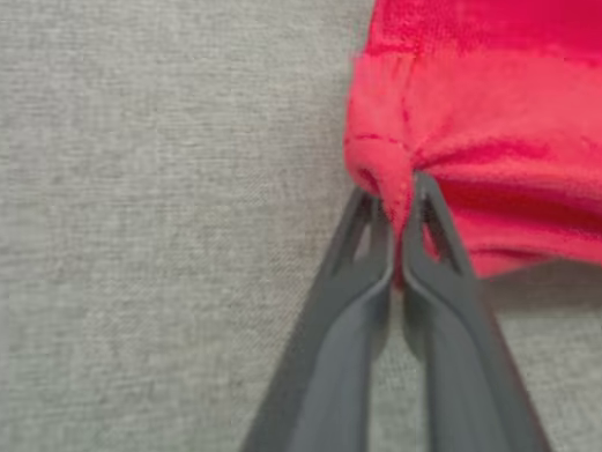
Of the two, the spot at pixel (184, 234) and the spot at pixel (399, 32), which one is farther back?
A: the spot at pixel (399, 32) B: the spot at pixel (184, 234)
A
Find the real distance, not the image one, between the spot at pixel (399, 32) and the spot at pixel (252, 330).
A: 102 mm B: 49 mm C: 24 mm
A
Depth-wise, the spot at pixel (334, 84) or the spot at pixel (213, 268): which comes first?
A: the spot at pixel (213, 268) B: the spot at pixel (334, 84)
A
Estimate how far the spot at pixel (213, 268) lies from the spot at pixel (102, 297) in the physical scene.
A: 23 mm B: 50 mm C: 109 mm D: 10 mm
A
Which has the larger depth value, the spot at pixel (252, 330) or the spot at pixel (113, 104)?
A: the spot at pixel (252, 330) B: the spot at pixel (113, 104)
B
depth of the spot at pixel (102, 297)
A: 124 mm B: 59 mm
A
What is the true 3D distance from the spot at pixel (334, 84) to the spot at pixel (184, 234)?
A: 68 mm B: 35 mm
A
